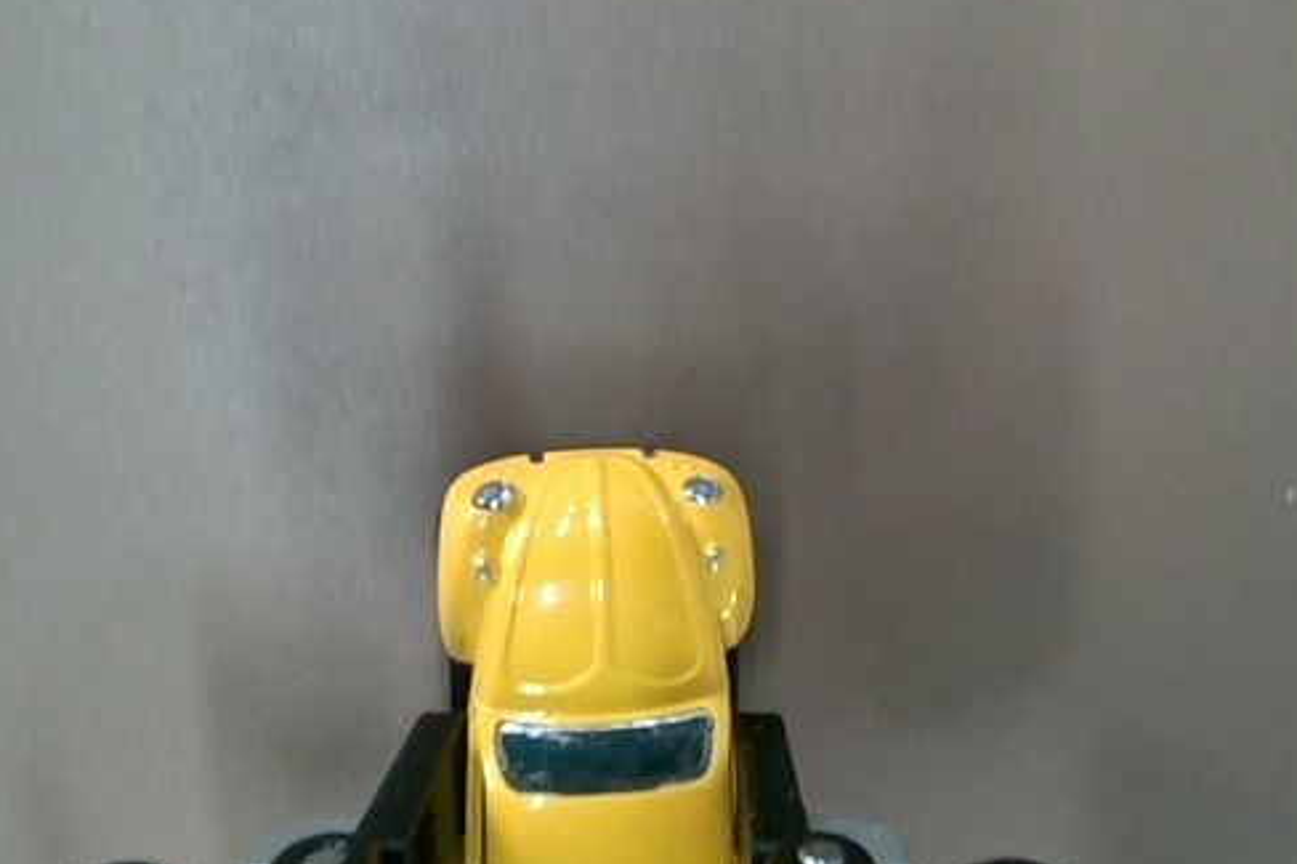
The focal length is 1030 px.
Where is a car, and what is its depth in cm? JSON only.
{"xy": [591, 567], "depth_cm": 13.3}
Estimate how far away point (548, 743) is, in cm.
12.8
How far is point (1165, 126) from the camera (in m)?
0.171
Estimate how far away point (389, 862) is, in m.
0.122
